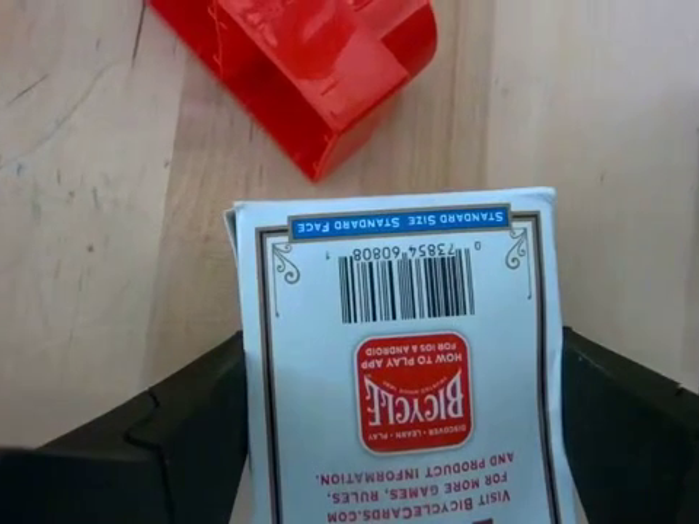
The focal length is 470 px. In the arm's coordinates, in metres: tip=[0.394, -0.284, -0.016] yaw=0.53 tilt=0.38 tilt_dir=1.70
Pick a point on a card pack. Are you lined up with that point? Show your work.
Card pack: at (407, 364)
Where the gripper would land: (395, 348)
Offset right in the image ≈ -0.003 m
Offset up in the image ≈ 0.002 m
Image right, in the arm's axes = (cos(yaw), sin(yaw)) = (cos(0.53), sin(0.53)) = (0.863, 0.506)
Image up, in the arm's axes = (-sin(yaw), cos(yaw)) = (-0.506, 0.863)
Move = offset right * image right + offset up * image up = -0.003 * (0.863, 0.506) + 0.002 * (-0.506, 0.863) = (-0.004, 0.000) m
Goal = tip + move = (0.394, -0.284) + (-0.004, 0.000) = (0.390, -0.284) m
Length of the move = sqrt((-0.004)^2 + 0.000^2) = 0.004 m
Lined up (within 0.02 m)? 0.004 < 0.02, so yes
